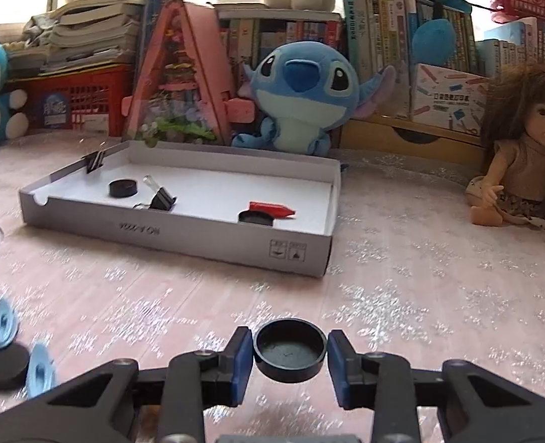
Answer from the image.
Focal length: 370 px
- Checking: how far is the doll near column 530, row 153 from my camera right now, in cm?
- 41.4 cm
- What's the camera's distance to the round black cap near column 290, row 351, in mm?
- 145 mm
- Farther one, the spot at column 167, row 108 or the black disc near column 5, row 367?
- The spot at column 167, row 108
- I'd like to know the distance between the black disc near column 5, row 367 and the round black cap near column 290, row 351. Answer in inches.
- 6.2 in
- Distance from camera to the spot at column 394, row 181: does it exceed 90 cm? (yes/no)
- No
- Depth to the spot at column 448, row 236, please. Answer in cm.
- 36.6 cm
